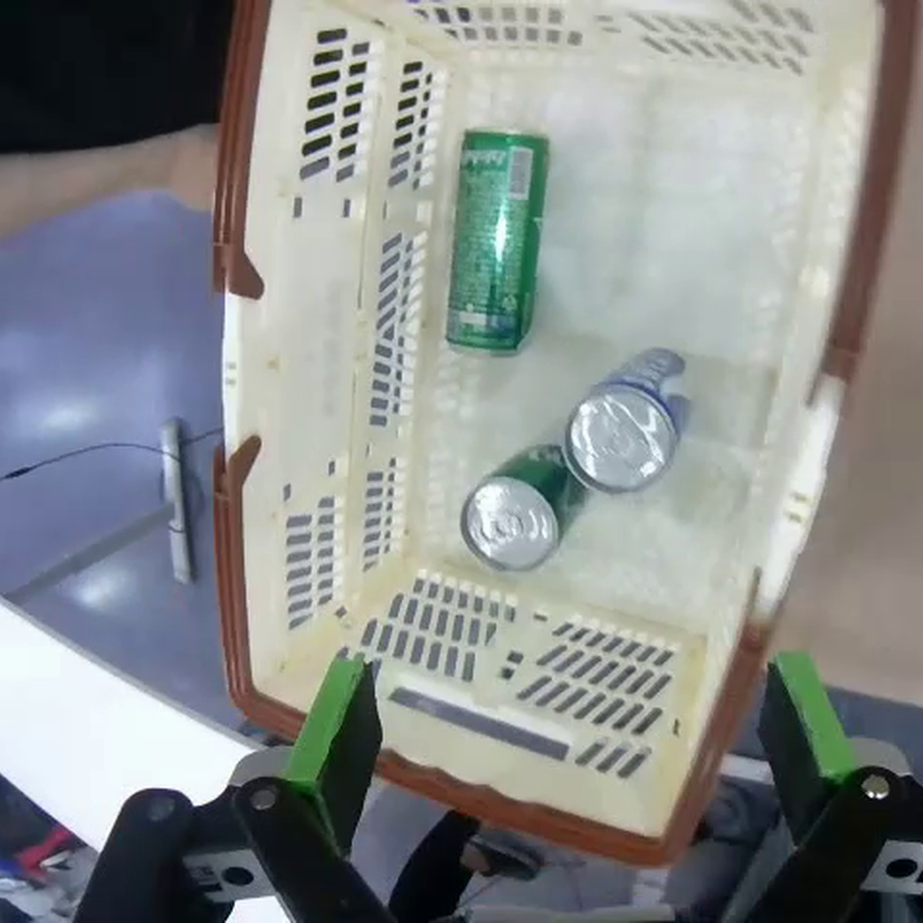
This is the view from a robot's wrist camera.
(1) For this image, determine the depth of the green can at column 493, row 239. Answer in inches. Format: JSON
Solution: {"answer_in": 14.8}
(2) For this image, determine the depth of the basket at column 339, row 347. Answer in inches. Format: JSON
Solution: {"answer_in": 14.3}
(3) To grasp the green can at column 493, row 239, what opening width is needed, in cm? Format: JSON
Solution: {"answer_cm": 4.9}
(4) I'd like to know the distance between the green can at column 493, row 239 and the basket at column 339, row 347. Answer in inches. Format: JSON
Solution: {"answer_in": 4.1}
